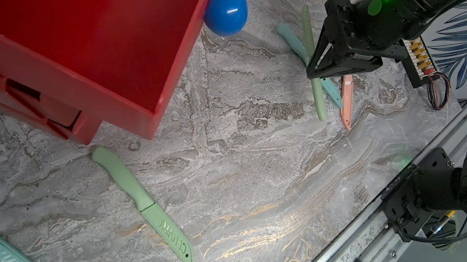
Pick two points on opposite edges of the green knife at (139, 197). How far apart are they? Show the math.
Physical size: about 16.3 cm
Opposite edges: (96, 148), (192, 256)
Size in pixels = sqrt((192 - 96)^2 + (256 - 148)^2) = 144 px
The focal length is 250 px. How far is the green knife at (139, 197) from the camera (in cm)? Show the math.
Depth = focal length * physical size / size in pixels = 250 * 16.3 / 144 = 28.3 cm
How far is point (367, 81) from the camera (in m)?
0.47
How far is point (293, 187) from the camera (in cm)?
36.7
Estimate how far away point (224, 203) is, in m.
0.33
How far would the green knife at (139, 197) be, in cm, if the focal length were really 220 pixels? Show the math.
Depth = focal length * physical size / size in pixels = 220 * 16.3 / 144 = 24.9 cm
